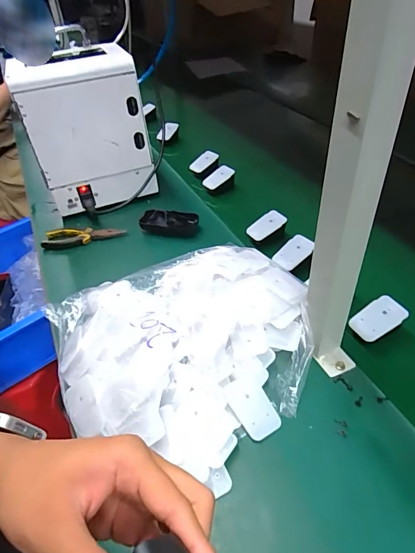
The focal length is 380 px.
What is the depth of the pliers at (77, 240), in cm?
72.3
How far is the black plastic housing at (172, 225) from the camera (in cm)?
72.6
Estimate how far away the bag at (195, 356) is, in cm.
50.5
